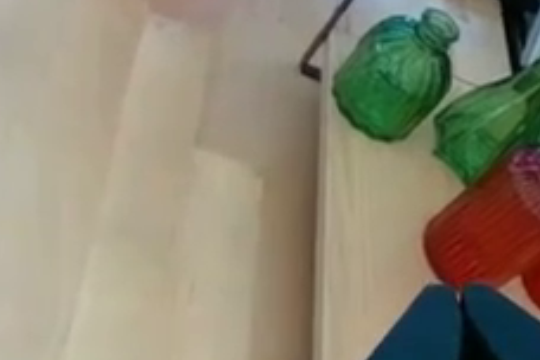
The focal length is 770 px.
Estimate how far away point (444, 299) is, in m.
0.098
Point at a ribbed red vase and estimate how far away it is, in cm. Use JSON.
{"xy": [512, 216], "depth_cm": 43.7}
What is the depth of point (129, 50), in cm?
48.9
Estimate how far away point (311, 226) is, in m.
0.493
